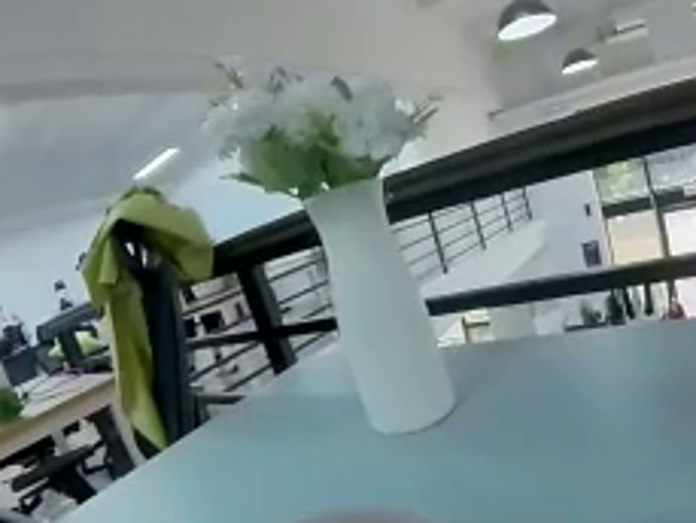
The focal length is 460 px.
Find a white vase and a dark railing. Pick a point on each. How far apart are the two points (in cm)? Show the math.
White vase: pixel (384, 326), depth ≈ 41.8 cm
Dark railing: pixel (487, 171), depth ≈ 64.2 cm
Gap across the image ≈ 25.8 cm
Depth gap = 64.2 - 41.8 = 22.4 cm
Total distance = sqrt(gap across the image^2 + depth gap^2) = sqrt(25.8^2 + 22.4^2) = 34.2 cm
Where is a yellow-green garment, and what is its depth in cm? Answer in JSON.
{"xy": [183, 241], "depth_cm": 91.6}
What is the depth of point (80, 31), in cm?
203.2
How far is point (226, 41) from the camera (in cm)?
288.1
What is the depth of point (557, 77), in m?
5.30
